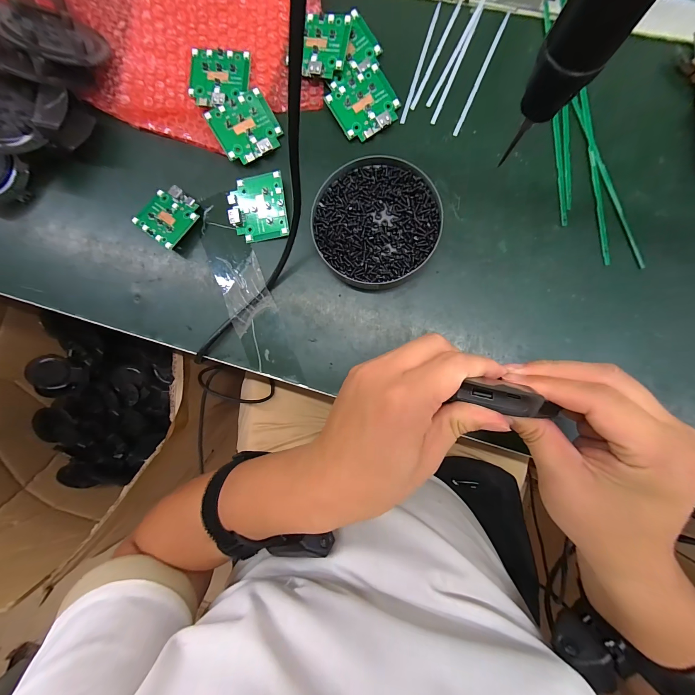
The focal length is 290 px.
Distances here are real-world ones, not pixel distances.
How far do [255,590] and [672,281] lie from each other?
16.73 inches

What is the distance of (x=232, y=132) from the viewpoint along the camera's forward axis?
278mm

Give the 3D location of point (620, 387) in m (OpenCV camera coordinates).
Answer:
(0.152, 0.022, 0.163)

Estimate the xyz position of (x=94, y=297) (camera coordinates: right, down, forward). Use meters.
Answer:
(-0.257, -0.051, 0.298)

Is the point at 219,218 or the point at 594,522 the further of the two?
the point at 219,218

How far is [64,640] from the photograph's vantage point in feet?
0.66

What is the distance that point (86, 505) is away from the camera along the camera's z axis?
68.0cm

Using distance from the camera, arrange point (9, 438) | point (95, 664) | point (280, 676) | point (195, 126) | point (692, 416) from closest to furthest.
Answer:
point (280, 676) → point (95, 664) → point (692, 416) → point (195, 126) → point (9, 438)

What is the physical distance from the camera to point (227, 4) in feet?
0.94

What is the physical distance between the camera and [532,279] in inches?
10.44

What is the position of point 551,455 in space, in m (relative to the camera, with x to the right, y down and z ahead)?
(0.127, 0.067, 0.182)

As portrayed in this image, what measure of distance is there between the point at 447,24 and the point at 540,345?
321mm

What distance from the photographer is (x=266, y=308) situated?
28.1 centimetres

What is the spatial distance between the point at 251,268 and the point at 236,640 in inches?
10.93

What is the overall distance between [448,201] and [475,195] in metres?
0.03

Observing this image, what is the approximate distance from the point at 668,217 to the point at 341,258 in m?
0.29

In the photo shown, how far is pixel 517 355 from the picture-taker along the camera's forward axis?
0.26 meters

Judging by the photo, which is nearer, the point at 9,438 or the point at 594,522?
the point at 594,522

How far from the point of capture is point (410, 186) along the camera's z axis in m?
0.26

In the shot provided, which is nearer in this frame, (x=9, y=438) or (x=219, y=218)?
(x=219, y=218)

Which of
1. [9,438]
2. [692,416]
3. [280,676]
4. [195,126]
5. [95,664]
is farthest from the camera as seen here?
[9,438]

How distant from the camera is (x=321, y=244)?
26.2 centimetres

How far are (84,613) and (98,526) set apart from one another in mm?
228
